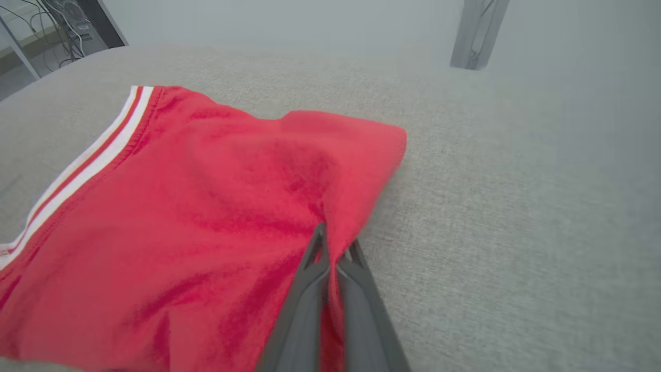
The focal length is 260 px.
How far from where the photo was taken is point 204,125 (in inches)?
6.97

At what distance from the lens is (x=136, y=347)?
0.10m

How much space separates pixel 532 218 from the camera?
0.14 metres

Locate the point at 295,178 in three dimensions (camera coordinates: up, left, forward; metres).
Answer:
(0.015, 0.020, 0.141)

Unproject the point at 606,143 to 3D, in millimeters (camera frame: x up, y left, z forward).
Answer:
(44, -194, 170)

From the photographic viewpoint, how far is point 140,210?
0.15 meters

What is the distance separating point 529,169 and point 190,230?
0.21 meters

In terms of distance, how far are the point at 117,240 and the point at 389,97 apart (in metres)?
0.22

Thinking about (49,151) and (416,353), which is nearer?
(416,353)

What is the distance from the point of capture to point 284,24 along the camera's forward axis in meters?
0.58

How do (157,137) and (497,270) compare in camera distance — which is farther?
(157,137)

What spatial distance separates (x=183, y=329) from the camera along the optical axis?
10.7 cm

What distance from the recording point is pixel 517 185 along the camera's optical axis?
15.1cm

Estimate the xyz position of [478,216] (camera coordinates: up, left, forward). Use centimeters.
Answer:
(-0.6, -8.2, 13.9)

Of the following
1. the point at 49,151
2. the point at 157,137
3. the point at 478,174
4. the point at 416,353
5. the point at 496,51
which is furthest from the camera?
the point at 496,51

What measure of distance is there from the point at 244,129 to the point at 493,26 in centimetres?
52.1

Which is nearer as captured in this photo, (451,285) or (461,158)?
(451,285)

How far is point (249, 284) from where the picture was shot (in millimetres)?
115

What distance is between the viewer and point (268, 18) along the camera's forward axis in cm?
57.8

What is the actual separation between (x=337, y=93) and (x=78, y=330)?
236 mm

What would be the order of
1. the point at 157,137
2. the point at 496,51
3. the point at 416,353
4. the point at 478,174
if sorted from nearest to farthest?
the point at 416,353 < the point at 478,174 < the point at 157,137 < the point at 496,51

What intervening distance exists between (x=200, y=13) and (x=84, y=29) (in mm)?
940

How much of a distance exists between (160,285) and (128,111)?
0.567 feet
